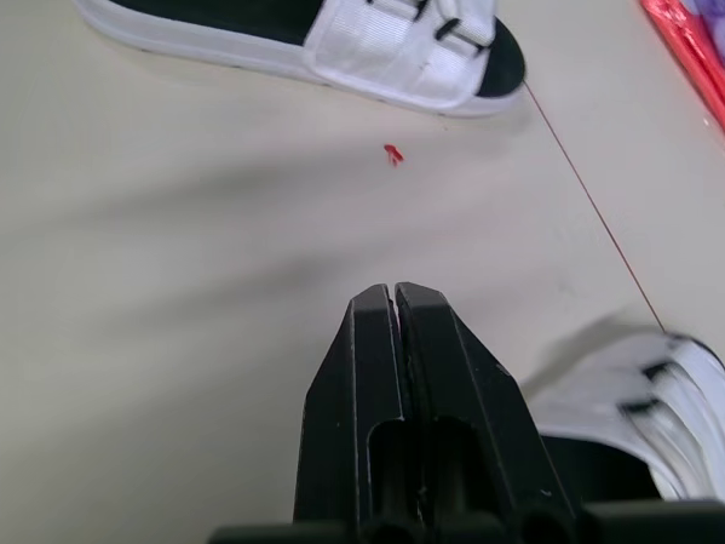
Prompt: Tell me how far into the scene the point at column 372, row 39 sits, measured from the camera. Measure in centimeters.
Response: roughly 23.1 centimeters

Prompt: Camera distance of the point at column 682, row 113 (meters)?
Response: roughly 0.421 meters

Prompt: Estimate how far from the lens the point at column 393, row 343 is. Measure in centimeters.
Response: roughly 7.5 centimeters

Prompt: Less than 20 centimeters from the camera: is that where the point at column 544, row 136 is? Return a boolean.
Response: false

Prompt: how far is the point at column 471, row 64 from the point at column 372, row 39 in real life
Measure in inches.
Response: roughly 2.3 inches

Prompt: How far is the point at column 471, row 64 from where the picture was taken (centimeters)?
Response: roughly 25.5 centimeters

